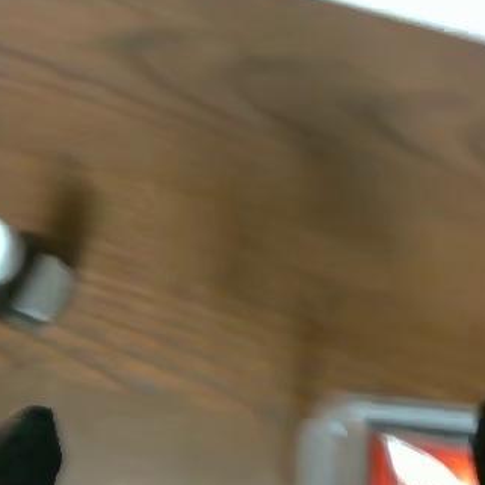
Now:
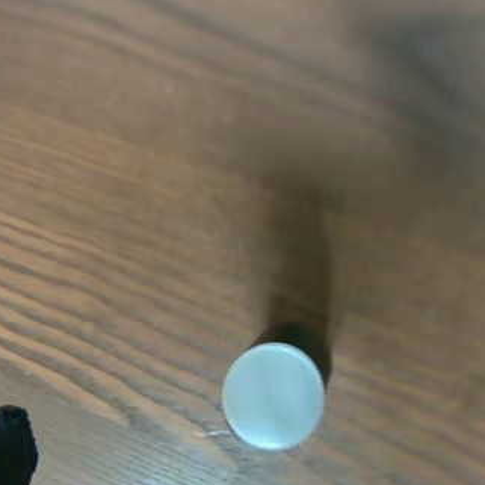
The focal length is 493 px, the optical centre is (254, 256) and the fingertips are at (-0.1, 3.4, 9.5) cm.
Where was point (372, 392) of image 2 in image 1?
[109, 293]
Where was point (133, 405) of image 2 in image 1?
out of view
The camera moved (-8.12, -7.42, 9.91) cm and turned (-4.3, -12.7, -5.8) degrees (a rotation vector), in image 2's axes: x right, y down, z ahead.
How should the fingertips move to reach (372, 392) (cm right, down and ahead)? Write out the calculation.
In image 1: (109, 293)
Lens distortion: small
Corrected for the turn = (109, 293) rotated by (4.3, 12.7, 5.8) degrees = (221, 246)
Shift in x = 221 - 372 = -151 px
Pixels from centre = 221 - 254 = -33 px
Depth = (focal length · move right - pixels from centre · move ahead) / shift = (493 · (-8.12) - (-33) · 9.91) / (-151) = (-4003.16 - (-327.03)) / (-151) = -3676.13 / (-151) = 24.3 cm
Right of the camera = (x - centre x) · depth / focal length = (372 - 254) · 24.3 / 493 = 5.8 cm
Down from the camera = (y - centre y) · depth / focal length = (392 - 256) · 24.3 / 493 = 6.7 cm
From the fingertips = (right, down, depth) - fingertips = (5.8, 6.7, 24.3) - (-0.1, 3.4, 9.5) = (5.9, 3.3, 14.8) cm
If I closed now, would that point be between the fingertips? no
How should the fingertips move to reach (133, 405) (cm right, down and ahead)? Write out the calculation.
In image 1: out of view, so can't triangulate
Depth by eye ≈ 25.3 cm
Right of the camera = (x - centre x) · depth / focal length = (133 - 254) · 25.3 / 493 = -6.2 cm
Down from the camera = (y - centre y) · depth / focal length = (405 - 256) · 25.3 / 493 = 7.6 cm
From the fingertips = (right, down, depth) - fingertips = (-6.2, 7.6, 25.3) - (-0.1, 3.4, 9.5) = (-6.1, 4.2, 15.8) cm
If I closed now, would that point be between the fingertips? no
